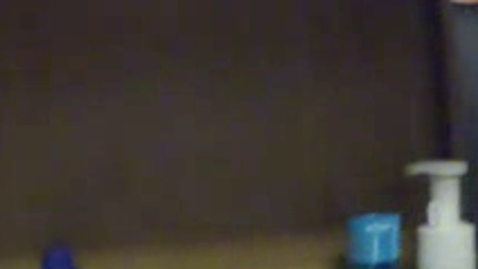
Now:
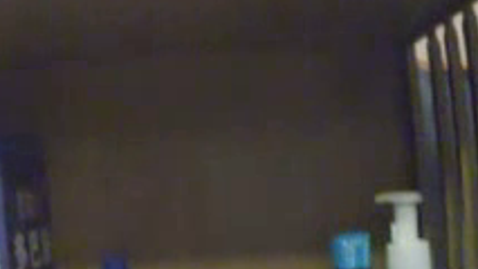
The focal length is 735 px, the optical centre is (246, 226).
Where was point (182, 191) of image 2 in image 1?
[142, 156]
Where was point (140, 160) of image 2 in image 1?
[84, 114]
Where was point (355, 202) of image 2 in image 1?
[378, 175]
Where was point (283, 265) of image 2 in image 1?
[279, 254]
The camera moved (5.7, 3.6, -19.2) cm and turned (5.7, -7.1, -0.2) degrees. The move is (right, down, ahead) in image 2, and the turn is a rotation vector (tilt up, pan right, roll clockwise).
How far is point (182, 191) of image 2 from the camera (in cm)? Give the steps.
Match in image 1: (142, 156)
Lens distortion: too large to triangulate
Estimated depth ≈ 76.2 cm
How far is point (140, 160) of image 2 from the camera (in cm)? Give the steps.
Match in image 1: (84, 114)
Lens distortion: too large to triangulate
Estimated depth ≈ 75.8 cm
